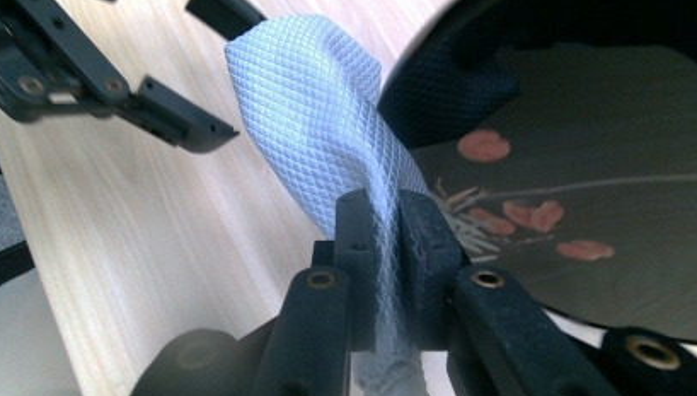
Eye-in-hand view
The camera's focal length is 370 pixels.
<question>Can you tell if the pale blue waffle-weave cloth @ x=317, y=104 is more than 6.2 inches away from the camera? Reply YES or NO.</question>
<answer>NO.</answer>
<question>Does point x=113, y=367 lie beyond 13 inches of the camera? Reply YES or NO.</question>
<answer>NO.</answer>
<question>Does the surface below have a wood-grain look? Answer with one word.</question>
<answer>Yes</answer>
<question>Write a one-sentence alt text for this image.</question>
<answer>Black gripper fingers hold a light blue textured cloth beside a dark, shiny object with reddish decorations.</answer>
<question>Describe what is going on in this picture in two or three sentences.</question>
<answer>A black gripper is pinching a textured light blue cloth above a pale wood-grain surface. To the right is a dark, glossy object with a reddish petal-like pattern and a thin pale line on it. Part of another black mechanical gripper can be seen at the upper left.</answer>
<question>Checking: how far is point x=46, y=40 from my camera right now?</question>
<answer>4.8 inches.</answer>
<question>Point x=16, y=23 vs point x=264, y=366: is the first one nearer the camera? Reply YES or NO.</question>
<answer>NO.</answer>
